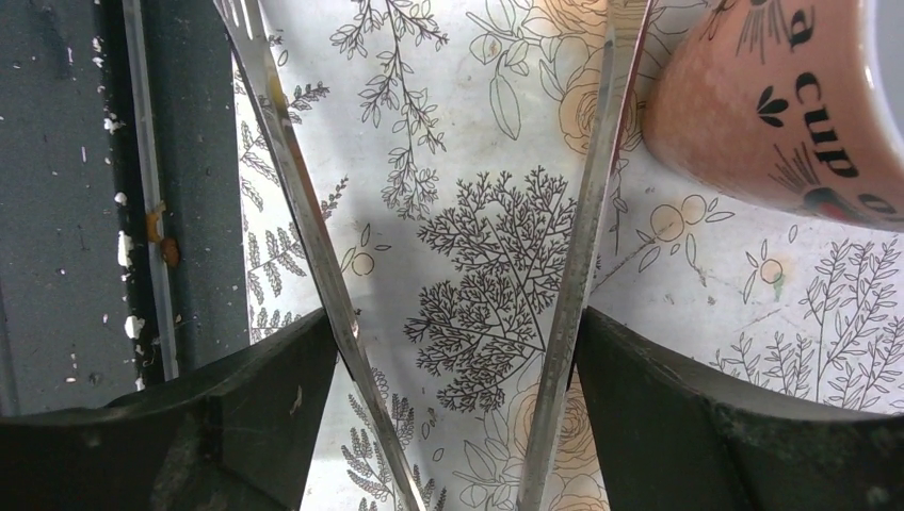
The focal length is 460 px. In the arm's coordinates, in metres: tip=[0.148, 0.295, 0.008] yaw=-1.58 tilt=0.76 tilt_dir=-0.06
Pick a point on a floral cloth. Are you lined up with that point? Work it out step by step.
Floral cloth: pixel (440, 93)
Spot straight below the gripper: (453, 313)
Error right in the picture ≈ -0.004 m
Error up in the picture ≈ 0.071 m
Picture right, in the arm's axes = (cos(yaw), sin(yaw)) = (cos(-1.58), sin(-1.58)) = (-0.009, -1.000)
Picture up, in the arm's axes = (-sin(yaw), cos(yaw)) = (1.000, -0.009)
Move = error right × picture right + error up × picture up = -0.004 × (-0.009, -1.000) + 0.071 × (1.000, -0.009) = (0.071, 0.003) m
Target = tip + move = (0.148, 0.295) + (0.071, 0.003) = (0.219, 0.298) m
Distance to move = √(0.071² + 0.003²) = 0.071 m
Lined up (within 0.02 m)? 0.071 ≥ 0.02, so no
